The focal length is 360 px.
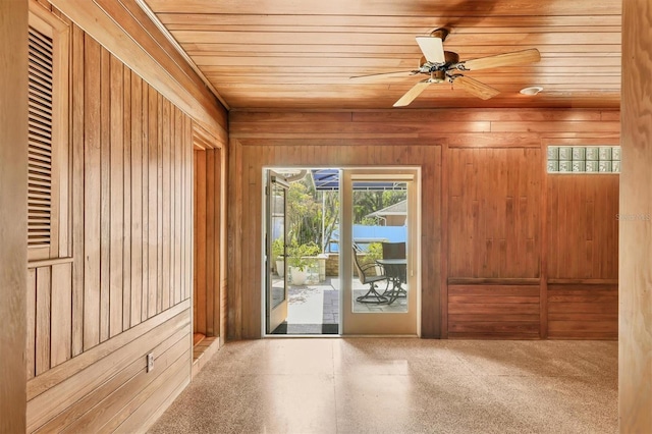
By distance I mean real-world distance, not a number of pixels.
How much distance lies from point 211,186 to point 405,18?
8.71 ft

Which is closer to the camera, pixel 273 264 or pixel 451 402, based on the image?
pixel 451 402

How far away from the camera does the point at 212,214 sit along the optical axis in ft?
13.3

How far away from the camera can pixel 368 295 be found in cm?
451

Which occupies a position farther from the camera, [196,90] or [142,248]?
[196,90]

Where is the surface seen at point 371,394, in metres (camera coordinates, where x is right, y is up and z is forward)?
(0.37, -1.44, 2.94)

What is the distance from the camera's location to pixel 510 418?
2615mm

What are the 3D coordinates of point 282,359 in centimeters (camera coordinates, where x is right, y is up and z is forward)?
(-44, -146, 371)

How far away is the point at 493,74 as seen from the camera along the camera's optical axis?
337 centimetres

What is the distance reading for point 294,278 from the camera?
7770 mm

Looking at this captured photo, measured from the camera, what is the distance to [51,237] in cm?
161

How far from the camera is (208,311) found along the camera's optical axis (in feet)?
13.1

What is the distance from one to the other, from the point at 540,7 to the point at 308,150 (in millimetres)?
2686

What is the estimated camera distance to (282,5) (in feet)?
7.41

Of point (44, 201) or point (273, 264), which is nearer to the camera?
point (44, 201)

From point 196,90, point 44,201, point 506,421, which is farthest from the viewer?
point 196,90

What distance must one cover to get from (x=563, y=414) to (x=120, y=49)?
12.6 feet

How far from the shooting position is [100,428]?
6.39ft

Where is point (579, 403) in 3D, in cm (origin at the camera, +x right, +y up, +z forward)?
(197, -146, 282)

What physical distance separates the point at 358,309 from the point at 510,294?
6.04 feet

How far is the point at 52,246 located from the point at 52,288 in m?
0.19

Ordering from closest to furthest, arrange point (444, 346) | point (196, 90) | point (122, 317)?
point (122, 317), point (196, 90), point (444, 346)

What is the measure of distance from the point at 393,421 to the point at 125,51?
297 cm
